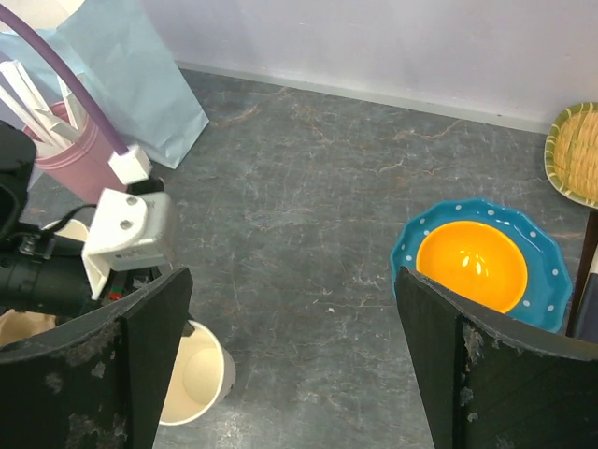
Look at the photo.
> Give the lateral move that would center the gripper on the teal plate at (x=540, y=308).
It's 28 cm right.
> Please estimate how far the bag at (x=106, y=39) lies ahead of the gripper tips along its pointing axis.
Roughly 38 cm.
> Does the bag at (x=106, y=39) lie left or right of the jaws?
Hmm, left.
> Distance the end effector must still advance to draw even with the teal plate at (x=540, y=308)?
Close to 11 cm.
